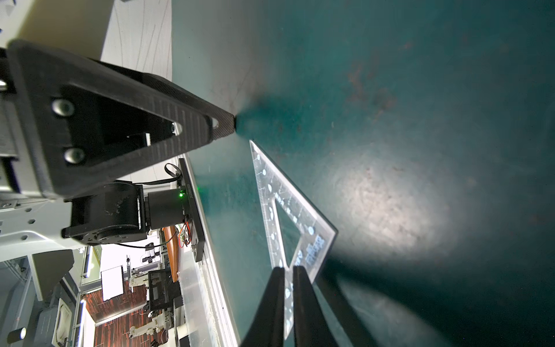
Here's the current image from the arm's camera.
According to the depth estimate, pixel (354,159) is 7.8 centimeters from the camera.
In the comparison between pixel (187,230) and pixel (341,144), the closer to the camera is pixel (341,144).
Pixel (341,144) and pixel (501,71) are 4.7 centimeters apart.
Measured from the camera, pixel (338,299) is 9.0 centimeters away.
